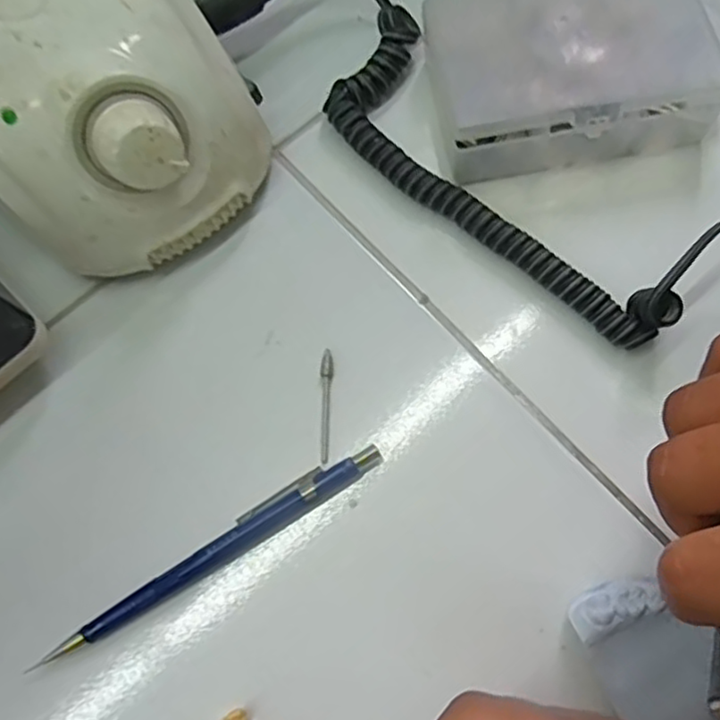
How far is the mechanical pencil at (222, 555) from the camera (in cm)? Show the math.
Edges: (31, 670), (376, 449)
Actual size across the view ≈ 15.2 cm
Apparent size = √((376 - 31)² + (670 - 449)²) = 410 px
Focal length ≈ 660 px
Distance = focal length · actual size / apparent size = 660 · 15.2 / 410 = 24.5 cm
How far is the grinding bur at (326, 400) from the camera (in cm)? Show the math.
Edges: (326, 348), (325, 467)
Actual size across the view ≈ 4.7 cm
Apparent size = √((326 - 325)² + (467 - 348)²) = 119 px
Distance = focal length · actual size / apparent size = 660 · 4.7 / 119 = 26.1 cm
